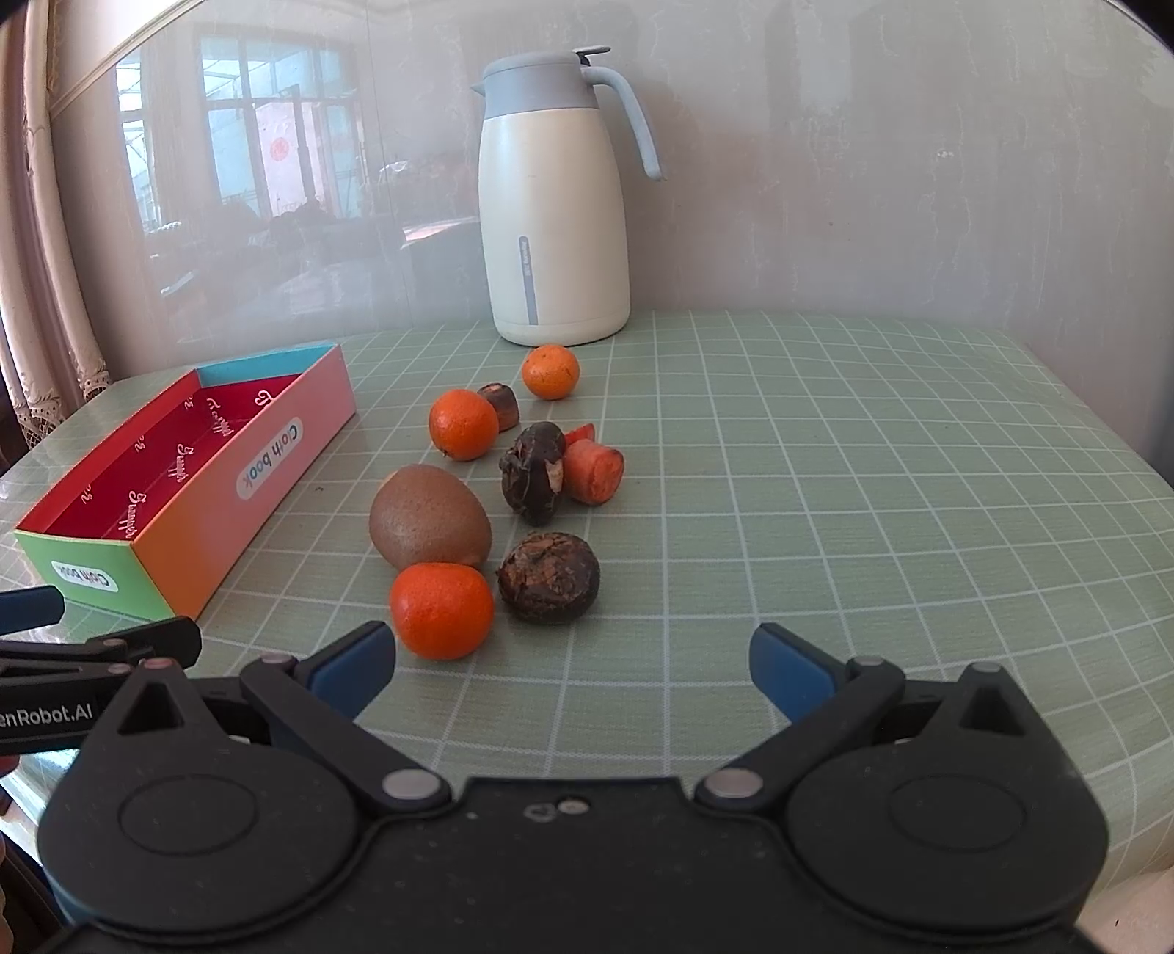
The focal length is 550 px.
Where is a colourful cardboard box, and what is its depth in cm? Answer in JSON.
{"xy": [263, 415], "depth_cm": 28.6}
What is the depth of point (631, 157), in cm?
46.6
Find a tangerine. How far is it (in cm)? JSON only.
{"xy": [442, 604], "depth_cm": 19.0}
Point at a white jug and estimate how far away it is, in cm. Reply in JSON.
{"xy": [548, 177], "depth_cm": 38.8}
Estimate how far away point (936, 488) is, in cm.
26.3
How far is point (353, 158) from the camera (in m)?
0.497
